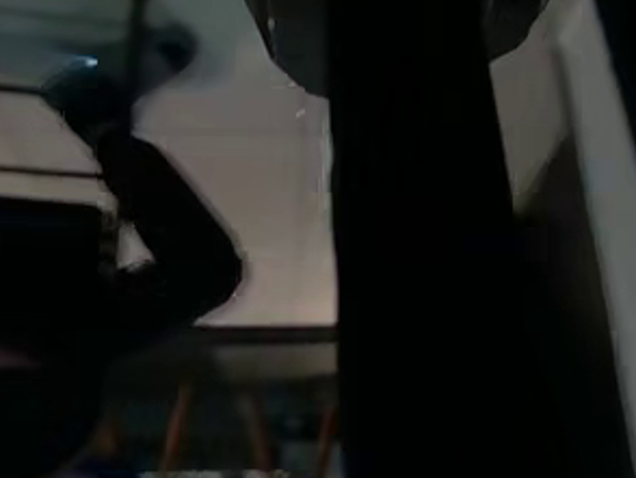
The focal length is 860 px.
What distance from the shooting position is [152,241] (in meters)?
0.93

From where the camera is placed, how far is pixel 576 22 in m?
0.89

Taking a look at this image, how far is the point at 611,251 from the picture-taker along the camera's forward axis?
0.82 meters

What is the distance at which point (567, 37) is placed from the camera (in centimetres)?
91.9

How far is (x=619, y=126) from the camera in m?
0.81

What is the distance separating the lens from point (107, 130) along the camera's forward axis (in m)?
1.00

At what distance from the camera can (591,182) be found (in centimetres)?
86.7

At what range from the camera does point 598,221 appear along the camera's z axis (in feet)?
2.81
